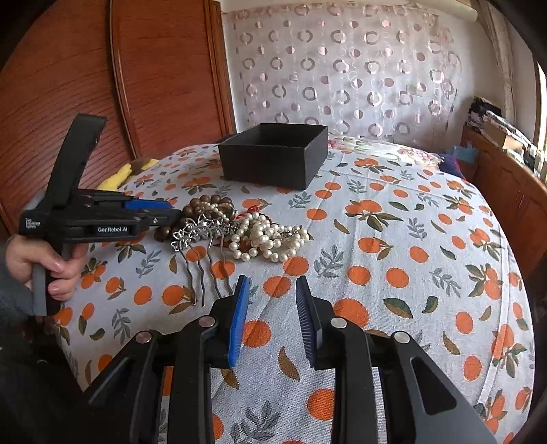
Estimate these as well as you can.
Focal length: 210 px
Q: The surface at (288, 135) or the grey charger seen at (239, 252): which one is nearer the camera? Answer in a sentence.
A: This image doesn't seem to have a grey charger in it.
Q: what is distance of the orange-fruit print cover seen at (393, 256) to the camera
A rough figure will do. Answer in a sentence.
A: The orange-fruit print cover seen at (393, 256) sits about 7 inches away.
